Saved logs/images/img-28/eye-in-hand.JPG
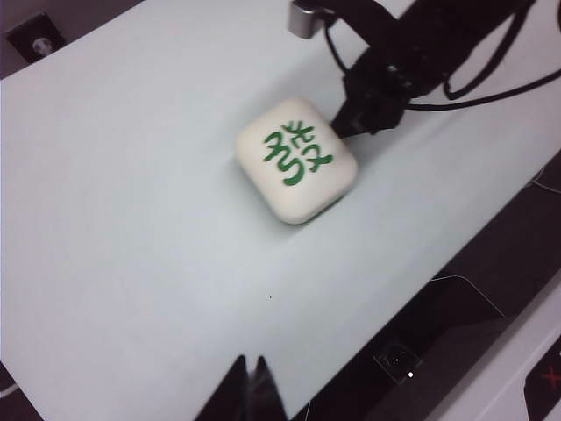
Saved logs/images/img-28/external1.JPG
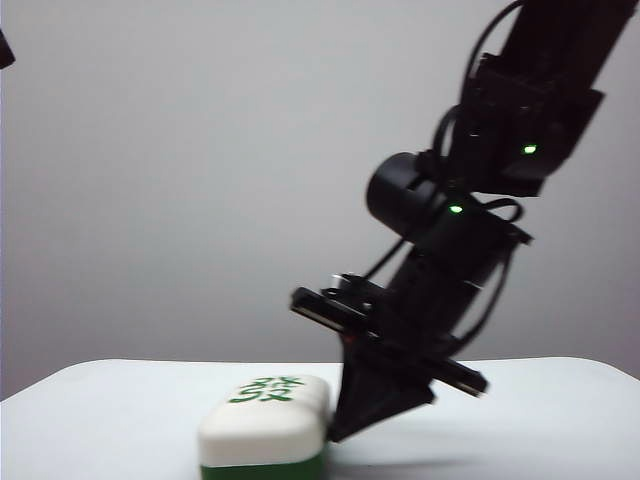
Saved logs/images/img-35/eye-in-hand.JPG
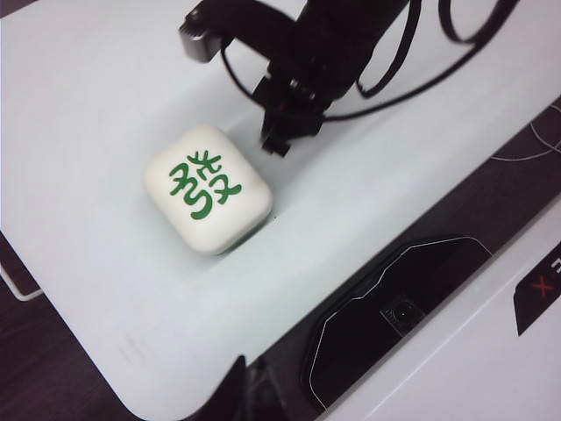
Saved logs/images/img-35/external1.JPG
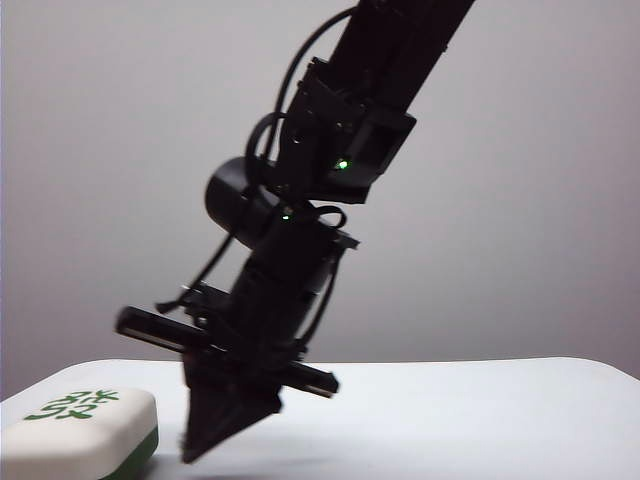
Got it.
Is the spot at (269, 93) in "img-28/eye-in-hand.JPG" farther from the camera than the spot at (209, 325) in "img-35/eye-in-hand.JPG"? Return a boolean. true
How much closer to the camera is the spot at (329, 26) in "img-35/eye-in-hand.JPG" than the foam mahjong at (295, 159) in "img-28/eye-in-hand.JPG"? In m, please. 0.113
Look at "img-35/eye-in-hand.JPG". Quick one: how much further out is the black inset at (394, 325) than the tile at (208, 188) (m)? 0.557
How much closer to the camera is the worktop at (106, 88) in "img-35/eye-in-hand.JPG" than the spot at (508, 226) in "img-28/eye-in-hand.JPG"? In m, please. 0.659
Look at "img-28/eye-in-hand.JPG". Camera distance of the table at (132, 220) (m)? 0.403
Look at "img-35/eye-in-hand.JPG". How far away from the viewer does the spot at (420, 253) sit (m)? 0.979
